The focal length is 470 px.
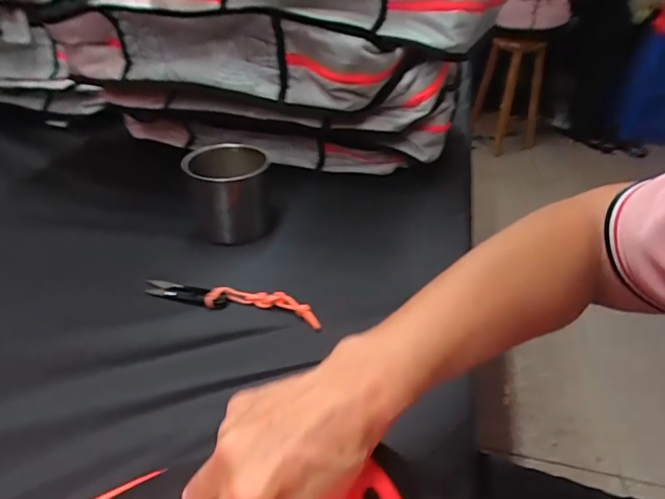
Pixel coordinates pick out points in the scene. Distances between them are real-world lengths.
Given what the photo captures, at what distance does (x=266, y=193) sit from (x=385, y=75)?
217 mm

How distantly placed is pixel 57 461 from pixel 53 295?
0.609ft

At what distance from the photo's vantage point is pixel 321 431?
0.801ft

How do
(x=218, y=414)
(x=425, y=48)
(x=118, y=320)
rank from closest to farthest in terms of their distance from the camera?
(x=218, y=414) < (x=118, y=320) < (x=425, y=48)

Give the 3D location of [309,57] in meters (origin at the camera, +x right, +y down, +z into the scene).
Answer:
(-0.027, -0.231, 0.567)

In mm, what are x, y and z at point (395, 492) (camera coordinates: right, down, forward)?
(39, 151, 291)

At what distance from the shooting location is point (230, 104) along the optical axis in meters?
0.652

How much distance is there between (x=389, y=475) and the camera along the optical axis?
0.298m

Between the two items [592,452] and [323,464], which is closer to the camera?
[323,464]

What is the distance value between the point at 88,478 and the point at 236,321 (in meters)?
0.181

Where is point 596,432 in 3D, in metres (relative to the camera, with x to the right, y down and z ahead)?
(0.675, 0.467, 1.198)

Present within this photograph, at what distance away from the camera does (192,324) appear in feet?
1.535

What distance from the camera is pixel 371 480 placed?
0.955ft

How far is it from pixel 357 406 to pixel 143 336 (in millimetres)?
285

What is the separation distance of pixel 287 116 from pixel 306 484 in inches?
20.06

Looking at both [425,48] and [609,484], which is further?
[609,484]

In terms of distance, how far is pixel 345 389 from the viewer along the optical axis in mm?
259

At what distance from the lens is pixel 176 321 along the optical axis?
0.473 meters

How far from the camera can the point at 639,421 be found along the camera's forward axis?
1.194 m

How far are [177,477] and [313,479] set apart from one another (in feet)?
0.410

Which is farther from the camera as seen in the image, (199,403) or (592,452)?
(592,452)

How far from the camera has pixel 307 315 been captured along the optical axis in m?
0.466

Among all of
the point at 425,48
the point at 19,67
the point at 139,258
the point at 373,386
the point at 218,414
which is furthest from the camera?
the point at 19,67
